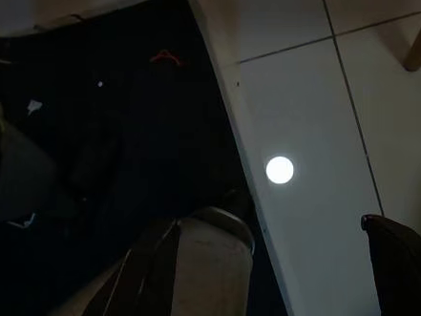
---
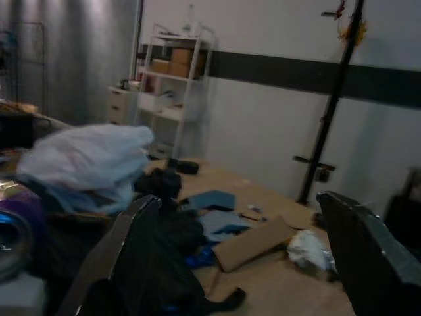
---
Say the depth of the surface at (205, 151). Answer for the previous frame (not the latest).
67.1 cm
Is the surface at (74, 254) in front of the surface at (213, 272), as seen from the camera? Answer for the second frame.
yes
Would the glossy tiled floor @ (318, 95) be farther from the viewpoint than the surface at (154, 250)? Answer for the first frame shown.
yes
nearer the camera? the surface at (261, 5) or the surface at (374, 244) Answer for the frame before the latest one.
the surface at (374, 244)
